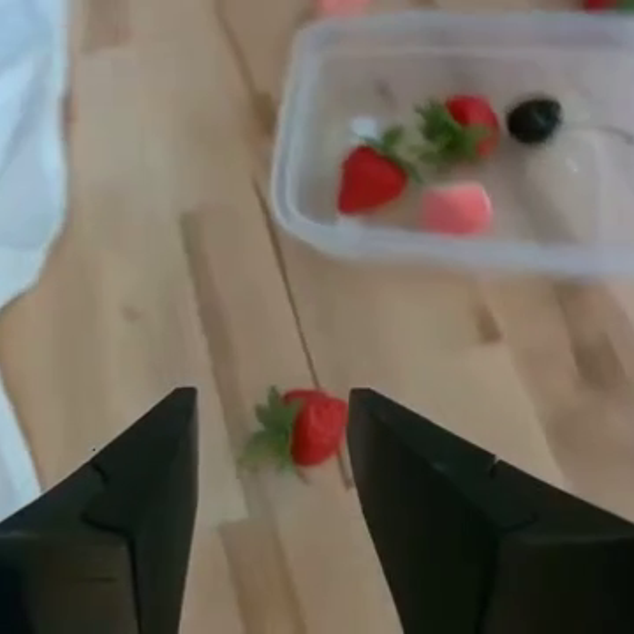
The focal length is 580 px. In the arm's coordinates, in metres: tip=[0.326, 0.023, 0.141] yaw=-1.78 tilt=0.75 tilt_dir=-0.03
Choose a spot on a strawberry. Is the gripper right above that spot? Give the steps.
Strawberry: pixel (309, 425)
Spot straight below the gripper: (315, 486)
Gap right in the image: about -0.001 m
Gap up in the image: about 0.021 m
Image right, in the arm's axes = (cos(yaw), sin(yaw)) = (cos(-1.78), sin(-1.78)) = (-0.208, -0.978)
Image up, in the arm's axes = (-sin(yaw), cos(yaw)) = (0.978, -0.208)
Move = gap right * image right + gap up * image up = -0.001 * (-0.208, -0.978) + 0.021 * (0.978, -0.208) = (0.021, -0.003) m
Goal = tip + move = (0.326, 0.023) + (0.021, -0.003) = (0.347, 0.020) m
Distance to move = sqrt(0.021^2 + (-0.003)^2) = 0.021 m
Lined up (within 0.02 m)? 0.021 >= 0.02, so no
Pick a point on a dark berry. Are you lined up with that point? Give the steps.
Dark berry: pixel (534, 120)
Spot straight below the gripper: (315, 486)
Gap right in the image: about 0.112 m
Gap up in the image: about 0.166 m
Image right, in the arm's axes = (cos(yaw), sin(yaw)) = (cos(-1.78), sin(-1.78)) = (-0.208, -0.978)
Image up, in the arm's axes = (-sin(yaw), cos(yaw)) = (0.978, -0.208)
Move = gap right * image right + gap up * image up = 0.112 * (-0.208, -0.978) + 0.166 * (0.978, -0.208) = (0.139, -0.144) m
Goal = tip + move = (0.326, 0.023) + (0.139, -0.144) = (0.465, -0.121) m
Distance to move = sqrt(0.139^2 + (-0.144)^2) = 0.200 m
Lined up (within 0.02 m)? 0.200 >= 0.02, so no
